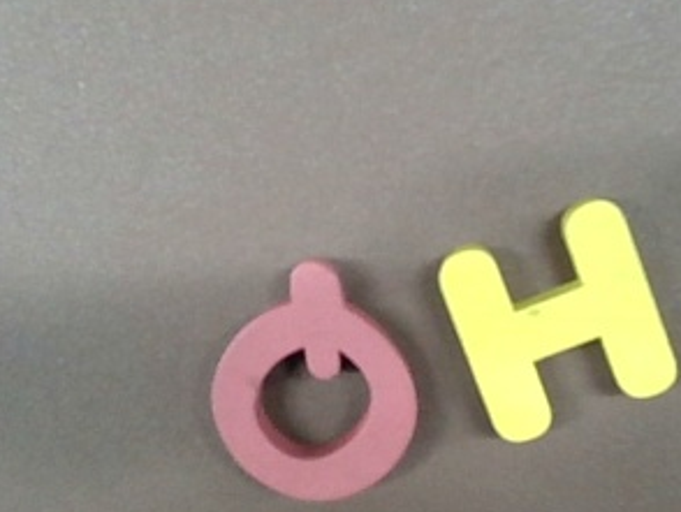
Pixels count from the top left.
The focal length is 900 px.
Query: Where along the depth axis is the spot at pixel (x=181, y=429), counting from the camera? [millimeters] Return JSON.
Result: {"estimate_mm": 150}
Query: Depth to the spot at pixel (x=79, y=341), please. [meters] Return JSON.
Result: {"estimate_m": 0.15}
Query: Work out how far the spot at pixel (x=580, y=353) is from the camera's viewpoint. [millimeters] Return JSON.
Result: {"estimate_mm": 141}
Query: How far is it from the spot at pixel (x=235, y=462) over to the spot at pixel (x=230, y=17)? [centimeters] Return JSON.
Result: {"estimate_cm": 7}
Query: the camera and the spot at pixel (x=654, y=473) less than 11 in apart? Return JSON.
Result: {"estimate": true}
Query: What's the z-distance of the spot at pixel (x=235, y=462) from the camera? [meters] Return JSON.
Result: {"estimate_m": 0.15}
